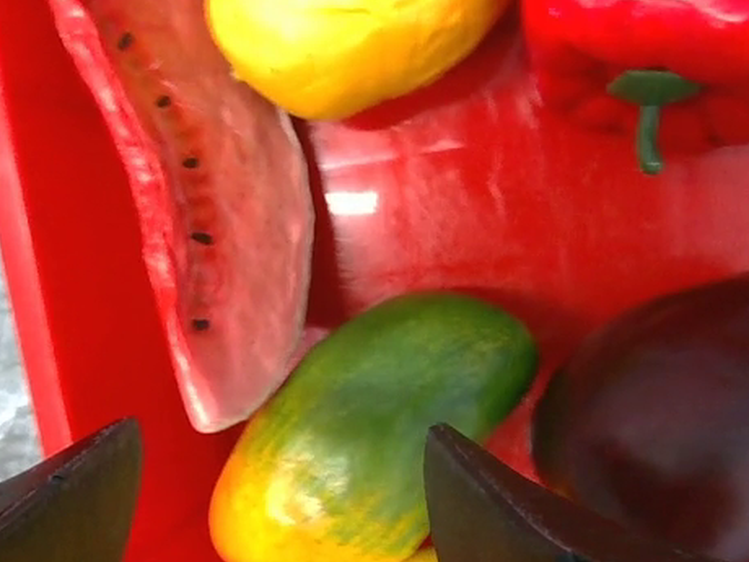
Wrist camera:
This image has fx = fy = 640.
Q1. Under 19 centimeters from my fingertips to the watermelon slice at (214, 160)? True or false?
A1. true

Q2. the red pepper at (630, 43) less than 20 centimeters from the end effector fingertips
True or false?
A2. true

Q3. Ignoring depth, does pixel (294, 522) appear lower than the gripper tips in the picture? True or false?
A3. true

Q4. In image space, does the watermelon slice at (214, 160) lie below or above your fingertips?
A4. above

